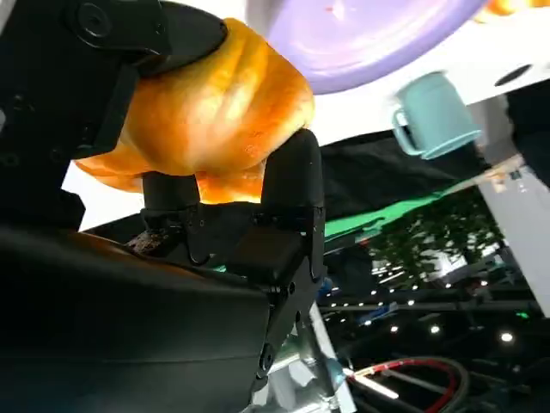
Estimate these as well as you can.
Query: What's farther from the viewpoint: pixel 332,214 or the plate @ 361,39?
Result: pixel 332,214
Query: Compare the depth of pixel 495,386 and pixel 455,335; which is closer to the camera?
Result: pixel 495,386
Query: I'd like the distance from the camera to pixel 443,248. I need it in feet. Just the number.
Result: 12.8
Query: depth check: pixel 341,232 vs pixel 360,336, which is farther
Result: pixel 360,336
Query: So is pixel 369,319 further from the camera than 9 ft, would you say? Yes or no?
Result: Yes
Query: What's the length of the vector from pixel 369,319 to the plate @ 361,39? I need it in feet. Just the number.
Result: 17.8
